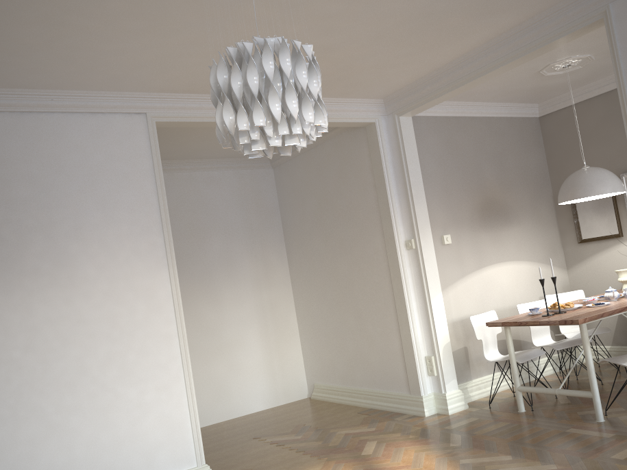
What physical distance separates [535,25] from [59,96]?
10.4ft

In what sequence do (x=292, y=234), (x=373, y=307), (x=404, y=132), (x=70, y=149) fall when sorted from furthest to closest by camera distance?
1. (x=292, y=234)
2. (x=373, y=307)
3. (x=404, y=132)
4. (x=70, y=149)

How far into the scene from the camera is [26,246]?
150 inches

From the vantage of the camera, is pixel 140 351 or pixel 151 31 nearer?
pixel 151 31

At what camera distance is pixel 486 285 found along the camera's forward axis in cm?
585

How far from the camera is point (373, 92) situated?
16.8ft

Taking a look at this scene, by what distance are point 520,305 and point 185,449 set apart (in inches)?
130

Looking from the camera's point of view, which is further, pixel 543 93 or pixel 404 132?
pixel 543 93

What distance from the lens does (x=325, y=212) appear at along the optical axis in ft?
20.6

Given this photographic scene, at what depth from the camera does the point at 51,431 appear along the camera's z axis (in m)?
3.72

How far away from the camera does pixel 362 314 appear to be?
5.89 meters

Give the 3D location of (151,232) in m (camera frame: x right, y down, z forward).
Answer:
(-1.13, -0.02, 4.23)

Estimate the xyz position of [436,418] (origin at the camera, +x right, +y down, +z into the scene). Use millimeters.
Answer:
(1028, 1542, 5070)

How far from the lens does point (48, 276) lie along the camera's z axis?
384cm

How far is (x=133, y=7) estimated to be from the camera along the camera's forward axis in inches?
119

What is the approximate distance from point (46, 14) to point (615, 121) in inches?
203

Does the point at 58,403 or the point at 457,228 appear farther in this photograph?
the point at 457,228

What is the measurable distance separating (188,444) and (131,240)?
1.46 metres

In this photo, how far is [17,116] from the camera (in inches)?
153

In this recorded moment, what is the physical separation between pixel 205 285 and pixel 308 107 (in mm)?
4882

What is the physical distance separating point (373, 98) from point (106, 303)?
9.22ft

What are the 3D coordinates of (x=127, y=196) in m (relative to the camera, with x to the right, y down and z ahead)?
(-1.28, -0.26, 4.18)

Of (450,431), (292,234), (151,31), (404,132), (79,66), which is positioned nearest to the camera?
(151,31)
